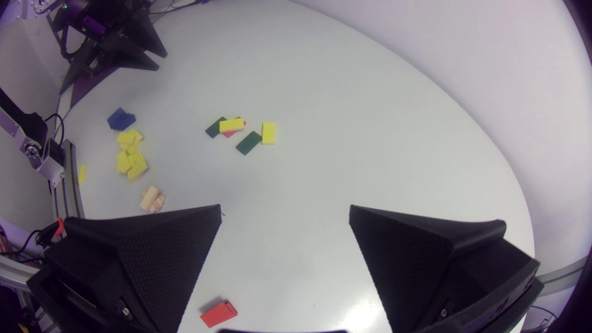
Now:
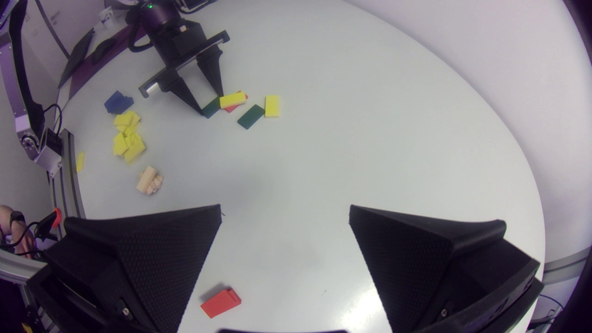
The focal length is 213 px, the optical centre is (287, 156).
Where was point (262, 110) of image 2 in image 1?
[260, 137]
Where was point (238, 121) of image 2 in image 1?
[237, 146]
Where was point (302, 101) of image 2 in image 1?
[297, 128]
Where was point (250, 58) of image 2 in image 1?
[249, 83]
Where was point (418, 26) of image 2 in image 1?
[413, 49]
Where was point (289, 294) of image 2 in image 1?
[281, 307]
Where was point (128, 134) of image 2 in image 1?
[131, 152]
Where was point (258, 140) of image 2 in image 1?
[255, 166]
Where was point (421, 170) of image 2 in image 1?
[408, 194]
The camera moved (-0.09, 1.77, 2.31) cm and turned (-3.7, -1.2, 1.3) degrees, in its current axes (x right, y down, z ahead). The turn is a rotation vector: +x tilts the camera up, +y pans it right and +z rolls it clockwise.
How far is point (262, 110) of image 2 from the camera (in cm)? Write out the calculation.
Match in image 1: (260, 137)
Lens distortion: small
Without the rotation = (260, 137) rotated by (3.7, 1.2, -1.3) degrees = (264, 124)
Parallax in y = 124 - 110 = 14 px
Pixels from centre = 124 - 156 = -32 px
Depth = (focal length · move down - pixels from centre · move ahead) / parallax = (213 · 1.77 - (-32) · 2.31) / 14 = (377.01 - (-73.92)) / 14 = 450.93 / 14 = 32.2 cm
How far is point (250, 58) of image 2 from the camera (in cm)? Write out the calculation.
Match in image 1: (249, 83)
Lens distortion: too large to triangulate
Estimated depth ≈ 38.6 cm
